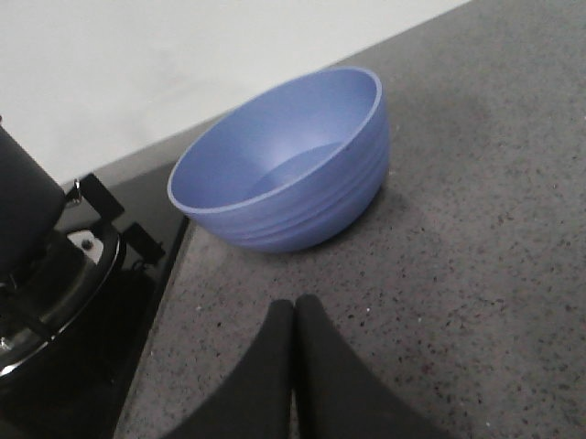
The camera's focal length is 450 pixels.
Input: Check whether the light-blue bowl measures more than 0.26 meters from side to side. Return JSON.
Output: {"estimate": false}
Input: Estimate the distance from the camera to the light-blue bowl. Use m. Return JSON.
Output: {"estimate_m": 0.351}
